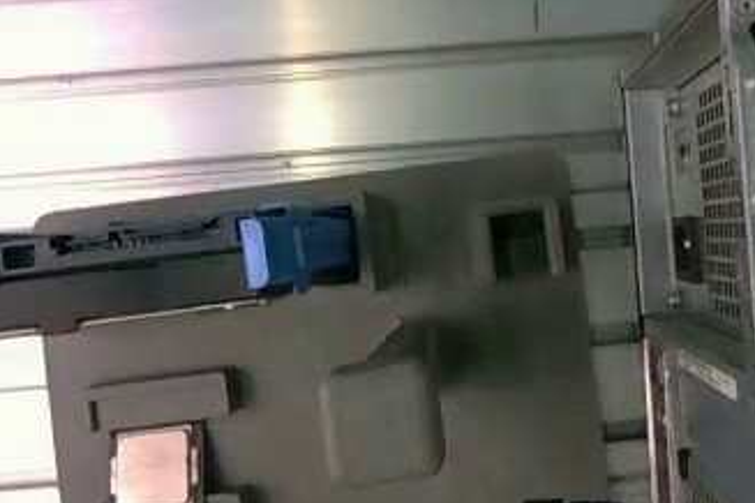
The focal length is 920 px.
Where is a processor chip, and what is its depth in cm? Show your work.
Location: (153, 462)
Edge pixels: (111, 471), (199, 471)
Apparent size = 199 − 111 = 88 px
Actual size ≈ 3.4 cm
Distance = focal length × actual size ÷ apparent size = 920 × 3.4 ÷ 88 = 35.5 cm
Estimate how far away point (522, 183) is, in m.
0.38
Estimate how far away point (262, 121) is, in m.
0.38
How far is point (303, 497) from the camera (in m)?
0.37
